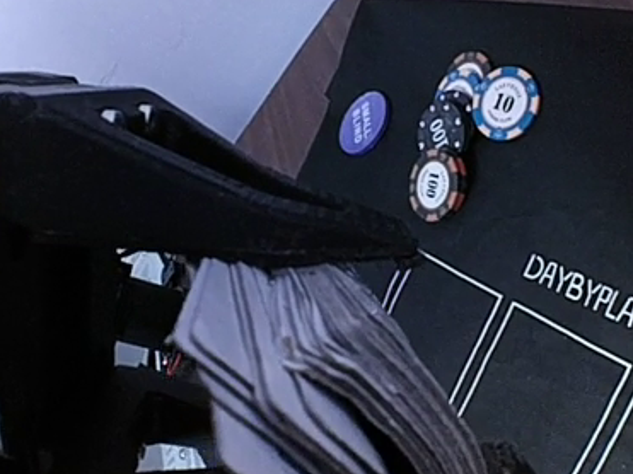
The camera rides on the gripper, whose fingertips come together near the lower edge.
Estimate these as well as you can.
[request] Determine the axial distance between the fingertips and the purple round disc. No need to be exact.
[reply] ~0.31 meters
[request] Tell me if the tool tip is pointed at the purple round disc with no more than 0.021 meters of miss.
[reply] no
